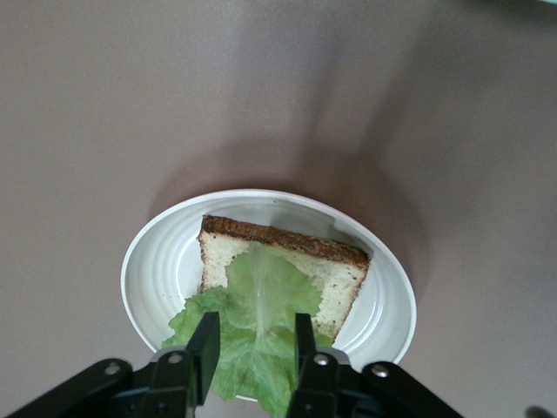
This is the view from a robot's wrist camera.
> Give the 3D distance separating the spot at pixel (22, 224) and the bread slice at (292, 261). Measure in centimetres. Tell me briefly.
roughly 20.6 centimeters
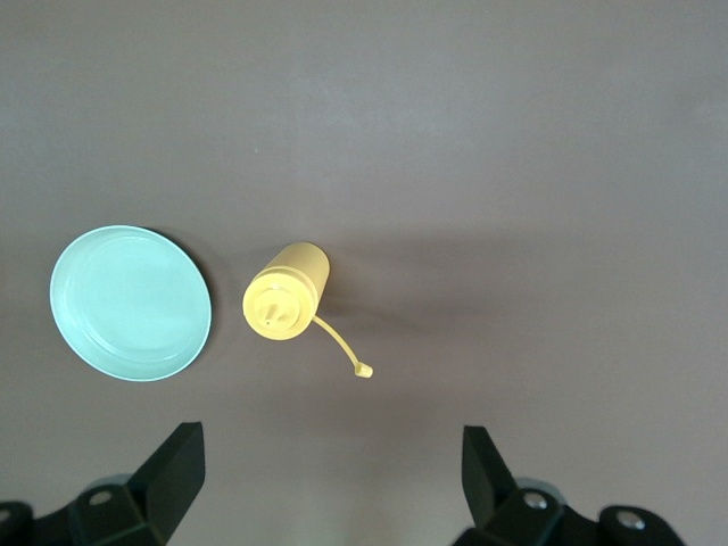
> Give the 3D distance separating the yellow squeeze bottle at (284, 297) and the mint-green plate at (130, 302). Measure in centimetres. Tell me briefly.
roughly 29.1 centimeters
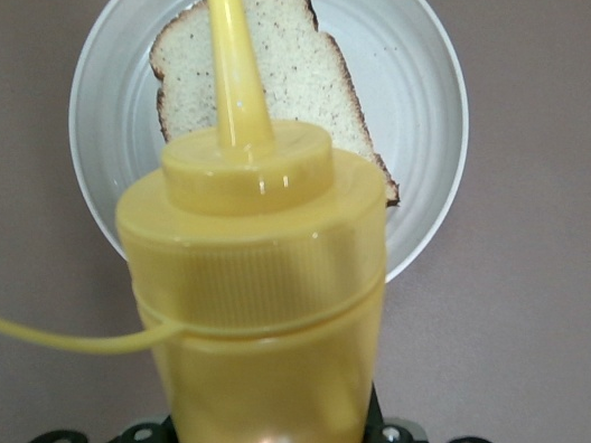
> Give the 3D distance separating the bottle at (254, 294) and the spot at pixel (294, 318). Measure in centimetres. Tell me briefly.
roughly 0.9 centimeters
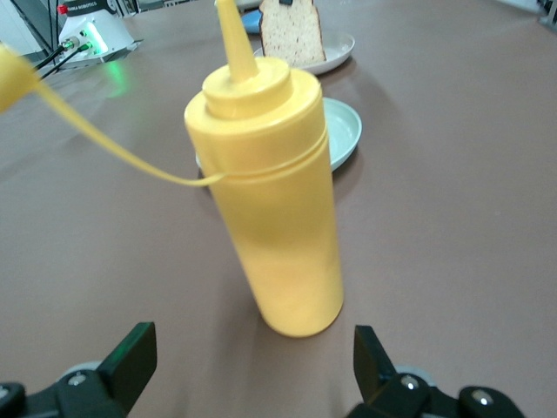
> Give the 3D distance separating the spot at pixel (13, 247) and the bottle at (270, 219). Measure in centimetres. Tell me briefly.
roughly 37.2 centimeters
